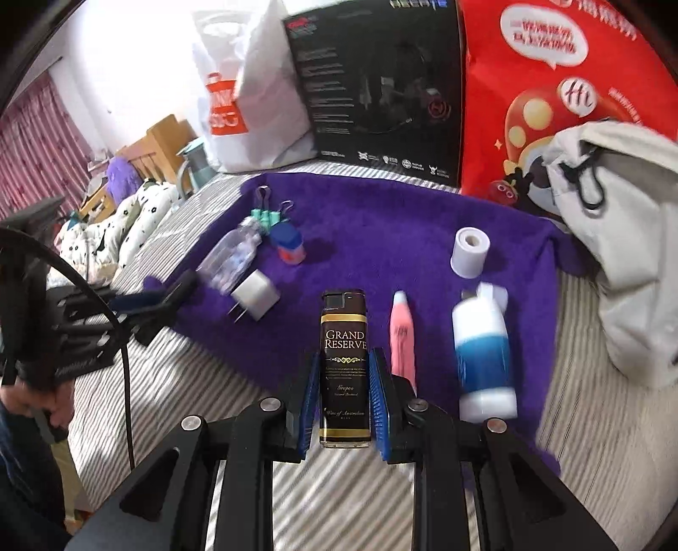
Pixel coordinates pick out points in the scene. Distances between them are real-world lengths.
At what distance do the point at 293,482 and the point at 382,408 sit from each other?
117mm

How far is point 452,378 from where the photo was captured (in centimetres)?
15.7

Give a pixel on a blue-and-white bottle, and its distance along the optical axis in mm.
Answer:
(483, 352), 130 mm

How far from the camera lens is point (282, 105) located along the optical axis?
11.13 inches

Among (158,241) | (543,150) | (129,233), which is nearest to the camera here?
(543,150)

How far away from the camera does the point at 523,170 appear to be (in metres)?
0.184

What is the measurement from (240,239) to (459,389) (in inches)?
8.94

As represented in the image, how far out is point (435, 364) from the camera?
6.49 inches

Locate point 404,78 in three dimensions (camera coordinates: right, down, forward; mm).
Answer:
(61, -215, 197)

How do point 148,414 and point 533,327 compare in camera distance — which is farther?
point 148,414

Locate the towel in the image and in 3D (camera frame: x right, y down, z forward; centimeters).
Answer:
[381, 236], at (3.5, -4.9, 24.3)

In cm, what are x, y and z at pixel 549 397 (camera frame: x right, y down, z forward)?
(14.8, 7.9, 13.3)

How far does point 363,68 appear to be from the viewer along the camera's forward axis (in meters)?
0.208

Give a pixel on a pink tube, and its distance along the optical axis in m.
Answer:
(402, 335), 0.171 m

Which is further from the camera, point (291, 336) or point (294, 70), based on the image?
point (294, 70)

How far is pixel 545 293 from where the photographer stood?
0.482ft

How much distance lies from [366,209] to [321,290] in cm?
10.0

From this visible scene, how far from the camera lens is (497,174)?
210 mm

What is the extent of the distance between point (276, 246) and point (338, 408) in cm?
16.1

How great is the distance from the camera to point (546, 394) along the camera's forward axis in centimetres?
10.8
